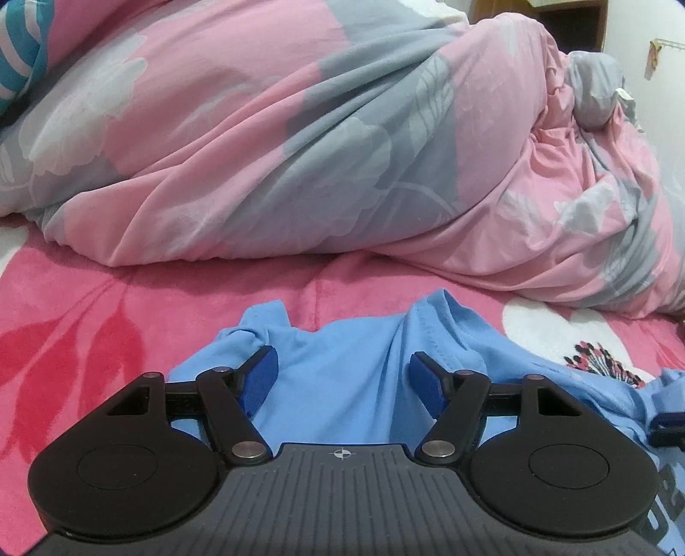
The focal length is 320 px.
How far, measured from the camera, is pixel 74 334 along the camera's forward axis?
130mm

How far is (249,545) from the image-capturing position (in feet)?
0.126

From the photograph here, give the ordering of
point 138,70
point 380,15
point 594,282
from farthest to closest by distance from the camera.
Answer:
1. point 594,282
2. point 380,15
3. point 138,70

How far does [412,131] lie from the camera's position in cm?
18.2

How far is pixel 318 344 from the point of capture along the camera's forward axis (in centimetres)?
16.0

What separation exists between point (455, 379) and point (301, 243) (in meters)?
0.137

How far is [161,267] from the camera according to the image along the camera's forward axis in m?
0.192

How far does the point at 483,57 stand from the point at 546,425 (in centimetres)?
25.7

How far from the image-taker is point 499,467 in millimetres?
55

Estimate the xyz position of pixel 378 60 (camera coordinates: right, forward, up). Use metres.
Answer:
(0.022, 0.167, 0.140)

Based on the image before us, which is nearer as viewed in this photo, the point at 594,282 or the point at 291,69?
the point at 291,69

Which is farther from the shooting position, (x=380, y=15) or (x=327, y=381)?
(x=380, y=15)

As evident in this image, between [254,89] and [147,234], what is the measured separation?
0.105 meters

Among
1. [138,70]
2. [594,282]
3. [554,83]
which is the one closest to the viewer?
[138,70]

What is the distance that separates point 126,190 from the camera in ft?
0.501

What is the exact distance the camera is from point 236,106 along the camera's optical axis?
6.19 inches

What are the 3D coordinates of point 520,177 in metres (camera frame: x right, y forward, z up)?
(0.169, 0.260, 0.100)

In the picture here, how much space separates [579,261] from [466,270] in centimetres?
12.2

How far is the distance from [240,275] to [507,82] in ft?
0.886

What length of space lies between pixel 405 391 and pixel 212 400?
8.6 cm

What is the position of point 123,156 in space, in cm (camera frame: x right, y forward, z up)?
(-13.4, 15.2, 7.7)

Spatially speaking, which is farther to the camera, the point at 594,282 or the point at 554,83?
the point at 554,83

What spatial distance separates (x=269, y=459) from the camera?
64 millimetres
